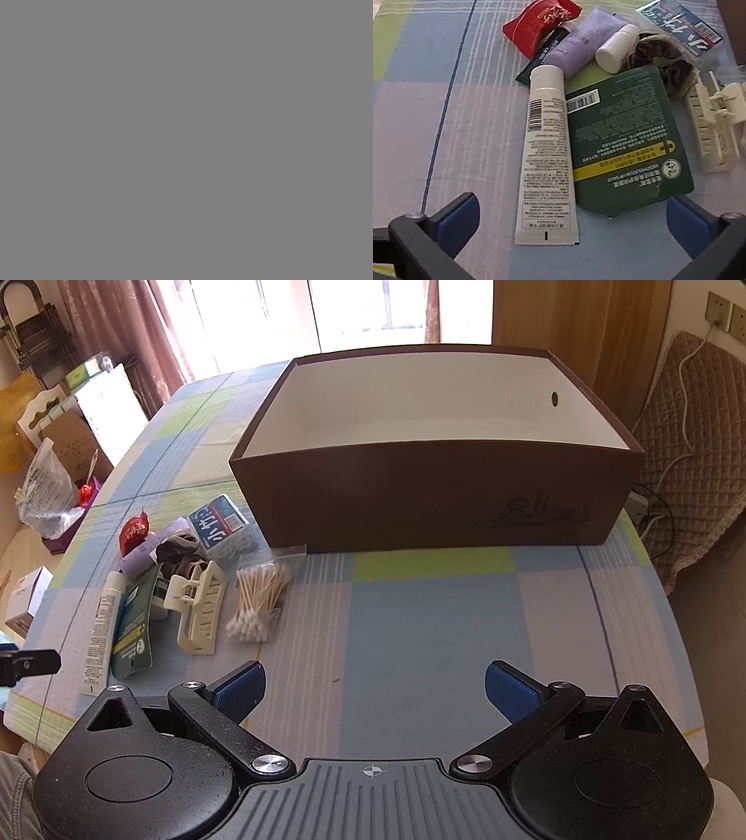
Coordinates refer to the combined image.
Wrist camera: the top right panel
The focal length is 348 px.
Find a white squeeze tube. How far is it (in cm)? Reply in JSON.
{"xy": [547, 158], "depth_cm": 25.7}
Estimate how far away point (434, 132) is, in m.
0.28
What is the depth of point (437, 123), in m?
0.29
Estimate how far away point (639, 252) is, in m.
0.24
